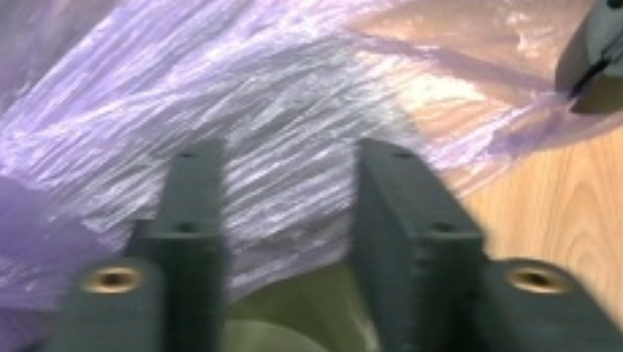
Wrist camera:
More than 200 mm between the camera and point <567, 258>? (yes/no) yes
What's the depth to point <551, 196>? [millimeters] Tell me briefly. 364 mm, roughly.
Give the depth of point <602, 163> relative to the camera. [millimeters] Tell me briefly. 373 mm from the camera.
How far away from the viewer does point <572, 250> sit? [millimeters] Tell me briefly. 339 mm.
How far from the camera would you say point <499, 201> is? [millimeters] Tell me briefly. 370 mm, roughly.
